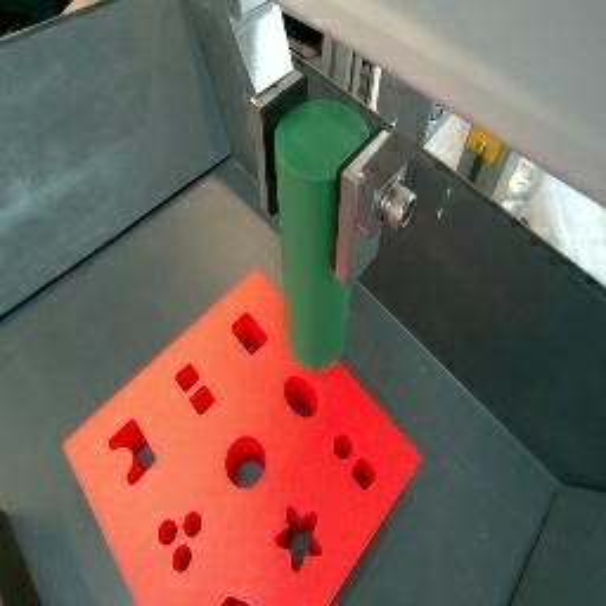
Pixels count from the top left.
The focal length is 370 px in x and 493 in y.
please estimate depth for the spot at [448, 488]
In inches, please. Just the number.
14.5

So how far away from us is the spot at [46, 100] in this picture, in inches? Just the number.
17.7

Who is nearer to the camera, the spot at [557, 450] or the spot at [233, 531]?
spot at [233, 531]

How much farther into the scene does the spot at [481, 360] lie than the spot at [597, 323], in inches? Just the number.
3.8

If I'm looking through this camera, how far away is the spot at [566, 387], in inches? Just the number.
13.2

